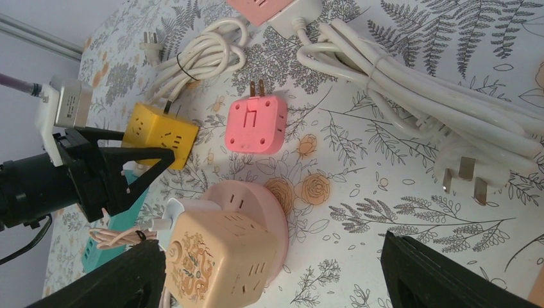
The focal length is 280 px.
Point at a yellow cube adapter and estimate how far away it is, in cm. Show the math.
Pixel: (155, 131)
Edges: (129, 122), (190, 150)
Span in pixels = sqrt((190 - 129)**2 + (150 - 122)**2) = 67 px
Actual span ~ 7.8 cm
Depth = focal length * actual span / span in pixels = 280 * 7.8 / 67 = 32.6 cm
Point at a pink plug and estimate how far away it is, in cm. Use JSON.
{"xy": [257, 112], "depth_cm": 26.6}
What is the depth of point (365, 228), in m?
0.202
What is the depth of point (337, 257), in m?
0.211
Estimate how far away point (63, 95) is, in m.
0.235
